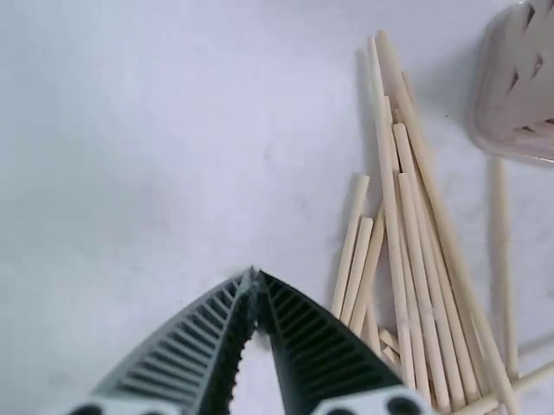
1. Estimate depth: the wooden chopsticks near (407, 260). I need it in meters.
0.183 m
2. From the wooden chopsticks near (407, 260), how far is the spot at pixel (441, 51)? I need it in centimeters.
10.1 cm
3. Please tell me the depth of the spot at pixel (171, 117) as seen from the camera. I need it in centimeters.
19.5 cm
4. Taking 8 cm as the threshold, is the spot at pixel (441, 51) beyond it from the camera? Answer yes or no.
Yes
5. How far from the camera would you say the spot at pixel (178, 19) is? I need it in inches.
7.6 in
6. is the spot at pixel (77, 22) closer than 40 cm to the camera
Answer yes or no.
Yes
